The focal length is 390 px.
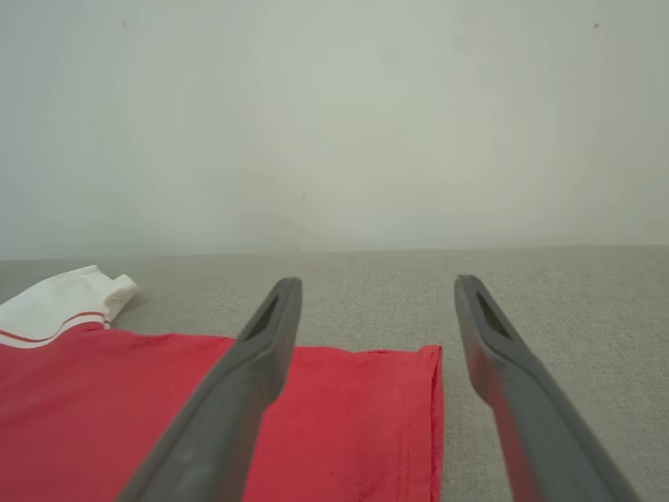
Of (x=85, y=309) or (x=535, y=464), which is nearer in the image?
(x=535, y=464)

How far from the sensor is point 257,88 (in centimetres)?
52.8

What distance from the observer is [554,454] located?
0.055 m

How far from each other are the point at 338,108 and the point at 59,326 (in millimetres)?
384

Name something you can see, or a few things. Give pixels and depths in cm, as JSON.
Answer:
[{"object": "wall", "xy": [390, 106], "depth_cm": 50.4}]

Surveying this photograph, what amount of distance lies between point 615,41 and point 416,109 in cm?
24.2

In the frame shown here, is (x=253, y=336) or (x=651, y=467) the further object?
(x=651, y=467)

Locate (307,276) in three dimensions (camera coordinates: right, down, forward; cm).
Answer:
(-2.6, 2.5, 39.2)

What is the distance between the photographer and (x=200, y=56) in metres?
0.524

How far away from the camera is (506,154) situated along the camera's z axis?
49.9cm

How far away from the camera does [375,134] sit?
1.721ft

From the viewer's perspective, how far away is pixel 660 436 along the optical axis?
0.621 ft

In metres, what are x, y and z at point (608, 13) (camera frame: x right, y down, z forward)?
(0.307, -0.270, 0.402)

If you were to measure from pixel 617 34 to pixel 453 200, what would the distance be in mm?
270

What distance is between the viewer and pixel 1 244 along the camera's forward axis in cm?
74.7

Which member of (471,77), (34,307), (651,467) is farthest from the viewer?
(471,77)

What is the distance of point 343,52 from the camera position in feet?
1.591

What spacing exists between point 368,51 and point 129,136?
0.360 meters
